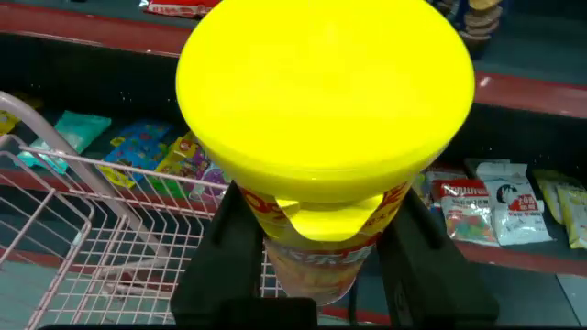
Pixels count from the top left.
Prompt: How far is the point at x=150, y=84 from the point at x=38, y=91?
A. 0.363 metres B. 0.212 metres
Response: A. 0.363 metres

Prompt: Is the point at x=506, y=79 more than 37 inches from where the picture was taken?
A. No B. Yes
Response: A. No

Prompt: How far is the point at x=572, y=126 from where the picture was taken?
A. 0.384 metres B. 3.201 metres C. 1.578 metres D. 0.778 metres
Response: D. 0.778 metres

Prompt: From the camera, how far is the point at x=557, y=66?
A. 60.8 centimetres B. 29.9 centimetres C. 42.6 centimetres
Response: C. 42.6 centimetres

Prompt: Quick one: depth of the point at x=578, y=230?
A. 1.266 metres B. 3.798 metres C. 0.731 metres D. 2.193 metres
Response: C. 0.731 metres

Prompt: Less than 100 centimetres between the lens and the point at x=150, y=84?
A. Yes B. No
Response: A. Yes

